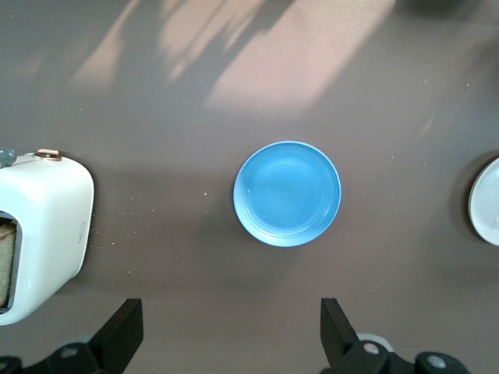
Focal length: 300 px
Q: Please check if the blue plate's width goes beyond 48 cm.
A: nope
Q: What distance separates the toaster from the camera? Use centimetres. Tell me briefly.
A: About 40.4 cm.
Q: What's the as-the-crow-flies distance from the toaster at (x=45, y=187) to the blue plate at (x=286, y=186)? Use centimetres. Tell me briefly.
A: Estimated: 38.1 cm.
